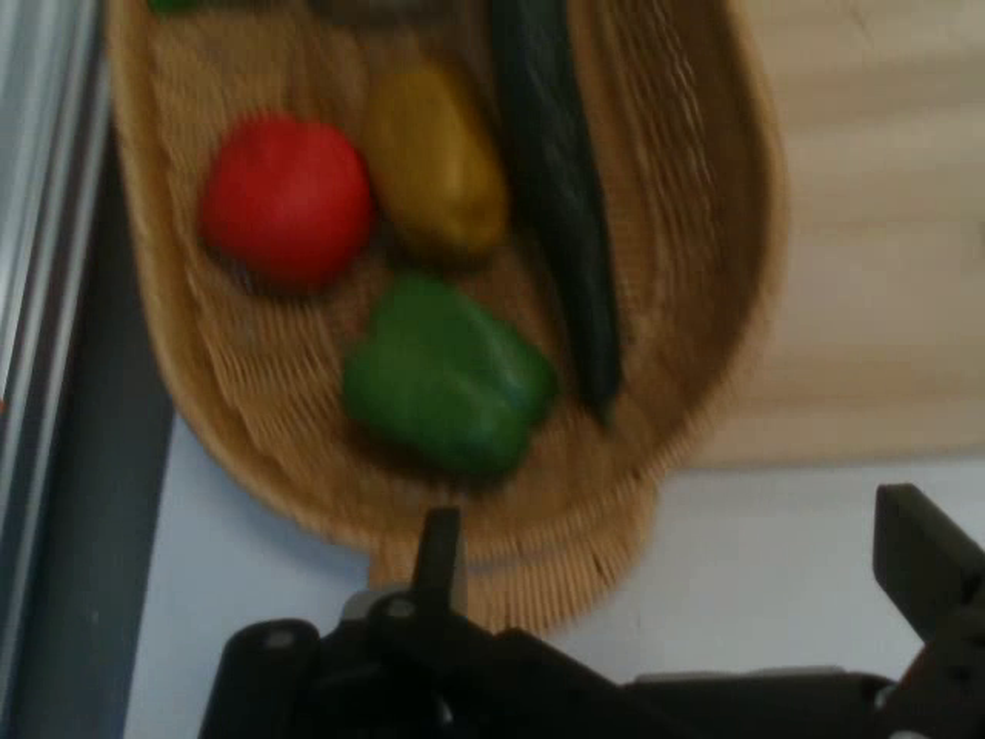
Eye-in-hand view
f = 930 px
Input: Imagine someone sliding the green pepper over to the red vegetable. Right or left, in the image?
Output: left
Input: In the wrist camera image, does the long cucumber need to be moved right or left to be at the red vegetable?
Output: left
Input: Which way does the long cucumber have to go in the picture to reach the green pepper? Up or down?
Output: down
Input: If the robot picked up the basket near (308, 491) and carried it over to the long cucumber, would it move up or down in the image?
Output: up
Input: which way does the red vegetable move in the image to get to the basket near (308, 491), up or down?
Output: down
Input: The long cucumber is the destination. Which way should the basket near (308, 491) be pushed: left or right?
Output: right
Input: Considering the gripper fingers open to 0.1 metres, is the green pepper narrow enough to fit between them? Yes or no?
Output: yes
